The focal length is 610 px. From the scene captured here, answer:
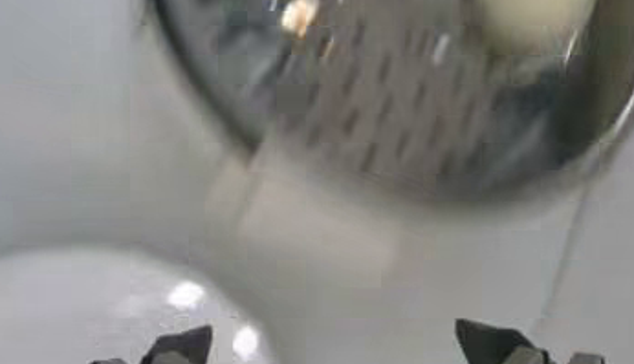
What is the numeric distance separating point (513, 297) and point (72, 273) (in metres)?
0.38

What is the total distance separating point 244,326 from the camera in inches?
17.15

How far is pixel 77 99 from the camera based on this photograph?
424 mm

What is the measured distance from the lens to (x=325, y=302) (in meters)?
0.49

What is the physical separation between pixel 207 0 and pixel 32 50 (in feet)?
0.57

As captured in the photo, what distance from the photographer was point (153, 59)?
1.458 feet

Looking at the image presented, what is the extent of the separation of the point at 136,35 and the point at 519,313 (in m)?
0.41

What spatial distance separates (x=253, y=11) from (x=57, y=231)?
0.706 ft

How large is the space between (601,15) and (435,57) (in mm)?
108

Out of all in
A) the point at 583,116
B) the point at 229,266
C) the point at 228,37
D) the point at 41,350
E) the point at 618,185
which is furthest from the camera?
the point at 618,185

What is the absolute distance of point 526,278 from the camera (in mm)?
563

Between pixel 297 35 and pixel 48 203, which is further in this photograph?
pixel 48 203

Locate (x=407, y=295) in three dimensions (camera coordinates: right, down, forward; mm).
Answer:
(78, 98, 518)

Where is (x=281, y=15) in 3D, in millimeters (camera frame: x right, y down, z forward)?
(-19, -89, 326)

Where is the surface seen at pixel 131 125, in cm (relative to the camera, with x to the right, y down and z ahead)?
(-13.5, -4.1, 43.7)

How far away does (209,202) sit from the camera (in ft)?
1.50

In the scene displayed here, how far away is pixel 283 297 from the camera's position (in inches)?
18.79

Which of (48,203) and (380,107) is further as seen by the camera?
(48,203)

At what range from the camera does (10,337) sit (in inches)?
15.47

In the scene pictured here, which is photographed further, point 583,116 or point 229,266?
point 229,266

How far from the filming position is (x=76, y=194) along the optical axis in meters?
0.42

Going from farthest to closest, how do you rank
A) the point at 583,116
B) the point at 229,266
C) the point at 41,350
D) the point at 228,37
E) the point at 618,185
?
the point at 618,185 > the point at 229,266 > the point at 41,350 > the point at 583,116 > the point at 228,37

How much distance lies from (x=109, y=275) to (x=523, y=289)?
37.0 centimetres
